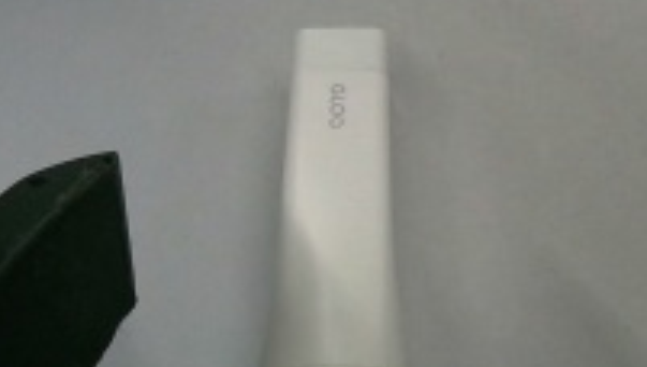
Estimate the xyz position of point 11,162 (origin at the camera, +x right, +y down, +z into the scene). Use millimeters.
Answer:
(-67, -5, 156)

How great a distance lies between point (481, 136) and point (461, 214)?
19 mm

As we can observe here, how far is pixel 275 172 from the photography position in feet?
0.491

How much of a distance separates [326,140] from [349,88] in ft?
0.043

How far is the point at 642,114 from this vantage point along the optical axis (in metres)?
0.149

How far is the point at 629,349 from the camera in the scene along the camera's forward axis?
12.5 centimetres

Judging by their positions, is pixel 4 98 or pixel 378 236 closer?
pixel 378 236

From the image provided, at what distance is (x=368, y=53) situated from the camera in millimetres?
139

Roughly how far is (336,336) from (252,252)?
0.126 feet

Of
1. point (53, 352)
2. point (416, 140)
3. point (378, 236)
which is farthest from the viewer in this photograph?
point (416, 140)

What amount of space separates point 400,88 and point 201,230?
5.4cm

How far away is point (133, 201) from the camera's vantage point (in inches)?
5.87

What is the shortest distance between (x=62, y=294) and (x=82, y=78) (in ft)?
0.323

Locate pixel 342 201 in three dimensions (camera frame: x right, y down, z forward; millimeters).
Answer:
(4, 3, 120)

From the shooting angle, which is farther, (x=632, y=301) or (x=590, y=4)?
(x=590, y=4)

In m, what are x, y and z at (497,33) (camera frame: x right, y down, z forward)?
(0.042, -0.036, 0.163)

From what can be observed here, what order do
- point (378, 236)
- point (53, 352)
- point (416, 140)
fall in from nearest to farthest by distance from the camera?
1. point (53, 352)
2. point (378, 236)
3. point (416, 140)

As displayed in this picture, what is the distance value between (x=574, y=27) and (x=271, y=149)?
7.8 centimetres

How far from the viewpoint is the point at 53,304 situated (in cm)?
7.7

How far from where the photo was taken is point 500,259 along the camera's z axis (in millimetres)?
136

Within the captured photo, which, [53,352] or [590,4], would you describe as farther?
[590,4]

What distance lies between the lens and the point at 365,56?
138 millimetres

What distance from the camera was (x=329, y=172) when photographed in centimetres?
12.3
